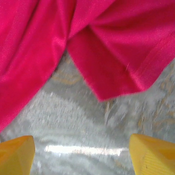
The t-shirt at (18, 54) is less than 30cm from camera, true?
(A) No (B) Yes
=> (B)
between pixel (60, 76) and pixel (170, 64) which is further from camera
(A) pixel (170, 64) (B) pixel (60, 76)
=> (B)
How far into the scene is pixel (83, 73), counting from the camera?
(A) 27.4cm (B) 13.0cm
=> (B)
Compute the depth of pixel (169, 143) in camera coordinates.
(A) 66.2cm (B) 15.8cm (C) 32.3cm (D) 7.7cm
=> (D)
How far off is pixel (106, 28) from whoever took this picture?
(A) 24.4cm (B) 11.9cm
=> (B)
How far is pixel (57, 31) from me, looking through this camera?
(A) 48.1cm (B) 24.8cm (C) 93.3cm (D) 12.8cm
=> (D)
